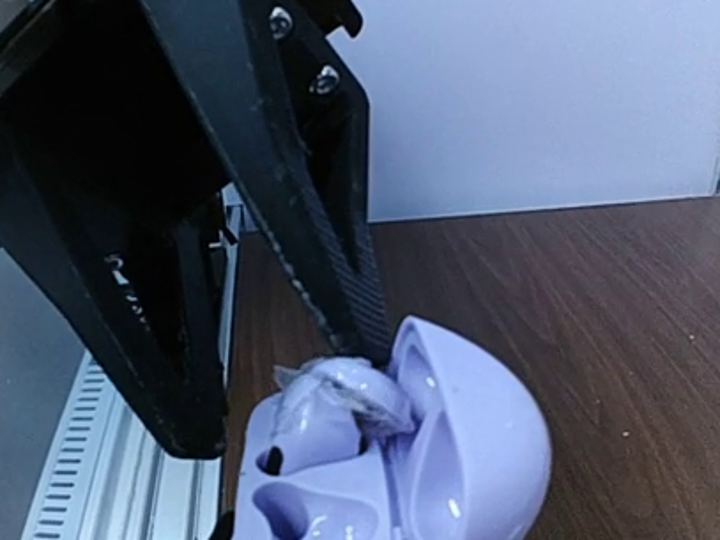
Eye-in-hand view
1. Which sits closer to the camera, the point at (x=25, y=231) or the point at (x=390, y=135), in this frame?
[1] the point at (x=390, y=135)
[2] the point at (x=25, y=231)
[2]
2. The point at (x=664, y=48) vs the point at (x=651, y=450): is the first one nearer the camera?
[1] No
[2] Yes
[1]
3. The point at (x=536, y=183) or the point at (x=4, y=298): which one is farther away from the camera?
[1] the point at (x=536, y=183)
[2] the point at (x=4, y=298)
[1]
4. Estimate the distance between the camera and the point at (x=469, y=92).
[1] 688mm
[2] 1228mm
[1]
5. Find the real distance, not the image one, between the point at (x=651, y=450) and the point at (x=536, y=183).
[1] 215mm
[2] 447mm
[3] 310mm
[2]
